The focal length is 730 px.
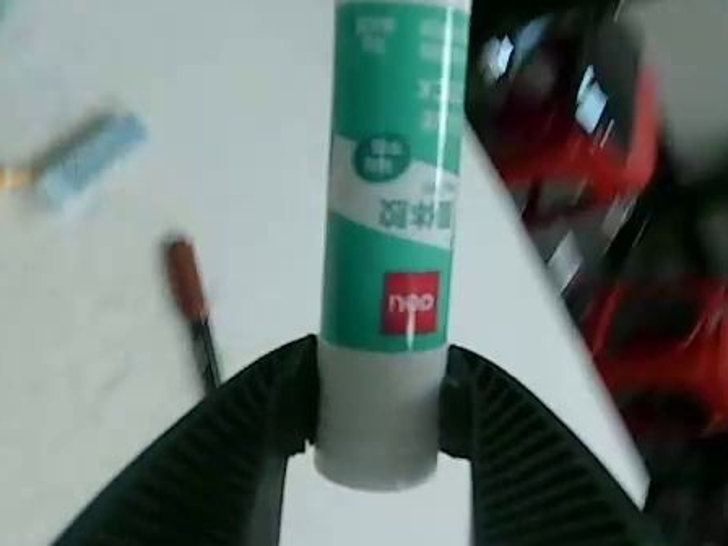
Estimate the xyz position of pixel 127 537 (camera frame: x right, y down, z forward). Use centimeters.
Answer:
(-2.7, 3.1, 8.8)

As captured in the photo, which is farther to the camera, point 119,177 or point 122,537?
point 119,177

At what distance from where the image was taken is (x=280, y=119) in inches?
17.03

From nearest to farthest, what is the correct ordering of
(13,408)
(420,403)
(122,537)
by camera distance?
(122,537), (420,403), (13,408)

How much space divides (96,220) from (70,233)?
0.014 metres

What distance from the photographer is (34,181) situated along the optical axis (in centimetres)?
34.0

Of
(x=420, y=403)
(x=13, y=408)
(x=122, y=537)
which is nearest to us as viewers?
(x=122, y=537)

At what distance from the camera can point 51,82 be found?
34.8 centimetres

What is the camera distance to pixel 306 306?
17.22 inches

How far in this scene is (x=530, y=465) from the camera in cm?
10.1

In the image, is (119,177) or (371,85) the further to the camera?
(119,177)

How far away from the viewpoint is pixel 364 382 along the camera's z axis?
0.124m

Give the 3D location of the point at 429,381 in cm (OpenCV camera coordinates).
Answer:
(1.1, 1.9, 12.6)

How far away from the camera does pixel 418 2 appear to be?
116 millimetres

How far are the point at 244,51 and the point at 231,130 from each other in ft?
0.159

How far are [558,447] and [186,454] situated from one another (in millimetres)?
52

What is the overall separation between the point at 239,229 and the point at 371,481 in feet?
0.972

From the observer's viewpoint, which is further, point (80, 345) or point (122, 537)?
point (80, 345)

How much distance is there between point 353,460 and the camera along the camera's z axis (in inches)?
5.03

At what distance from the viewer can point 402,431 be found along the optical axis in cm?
12.6

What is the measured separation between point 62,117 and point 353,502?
0.271m

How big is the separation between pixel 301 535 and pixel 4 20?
0.303m

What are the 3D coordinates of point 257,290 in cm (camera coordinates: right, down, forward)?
(-6.0, 0.9, 41.5)
